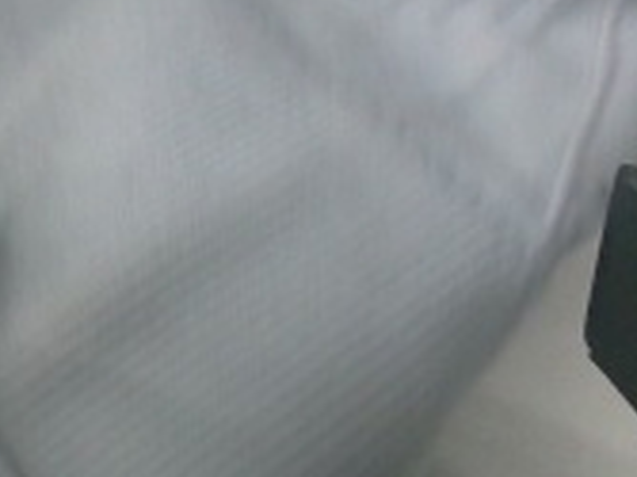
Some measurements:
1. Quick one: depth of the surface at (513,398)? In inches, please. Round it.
8 in from the camera.
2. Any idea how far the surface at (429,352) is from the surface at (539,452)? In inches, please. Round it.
The distance is about 3 in.
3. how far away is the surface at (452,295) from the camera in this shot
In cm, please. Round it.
Roughly 14 cm from the viewpoint.
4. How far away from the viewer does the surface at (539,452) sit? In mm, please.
Depth: 199 mm.
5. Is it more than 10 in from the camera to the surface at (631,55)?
nope
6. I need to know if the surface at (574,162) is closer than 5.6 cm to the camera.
nope
